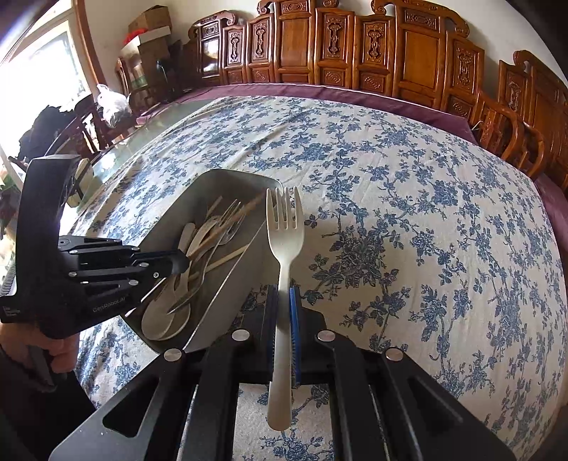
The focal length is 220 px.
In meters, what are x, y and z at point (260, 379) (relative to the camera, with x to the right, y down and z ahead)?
(-0.008, 0.050, 0.066)

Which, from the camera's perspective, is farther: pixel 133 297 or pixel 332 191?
pixel 332 191

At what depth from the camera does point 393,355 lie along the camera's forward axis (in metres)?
0.06

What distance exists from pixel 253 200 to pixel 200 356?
0.22m

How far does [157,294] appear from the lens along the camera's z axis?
201 mm

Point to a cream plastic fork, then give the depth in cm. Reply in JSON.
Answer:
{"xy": [284, 227], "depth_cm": 15.1}

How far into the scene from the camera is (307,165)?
33.2 cm

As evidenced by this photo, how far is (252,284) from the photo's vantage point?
0.22 meters

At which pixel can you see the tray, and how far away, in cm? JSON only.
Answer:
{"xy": [227, 179], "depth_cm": 26.9}

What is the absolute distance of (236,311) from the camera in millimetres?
201

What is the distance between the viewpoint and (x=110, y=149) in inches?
23.58

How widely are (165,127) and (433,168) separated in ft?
2.42

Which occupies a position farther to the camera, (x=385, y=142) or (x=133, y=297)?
(x=385, y=142)

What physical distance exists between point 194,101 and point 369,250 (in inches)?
34.56

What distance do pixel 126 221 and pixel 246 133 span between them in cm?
30.2

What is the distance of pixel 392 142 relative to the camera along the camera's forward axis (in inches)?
14.15

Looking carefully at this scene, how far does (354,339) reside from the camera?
178mm

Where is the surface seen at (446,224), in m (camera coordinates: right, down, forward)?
(0.223, -0.020, 0.237)

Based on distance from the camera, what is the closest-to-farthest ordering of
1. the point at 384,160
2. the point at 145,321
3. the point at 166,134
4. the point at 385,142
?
the point at 145,321
the point at 384,160
the point at 385,142
the point at 166,134
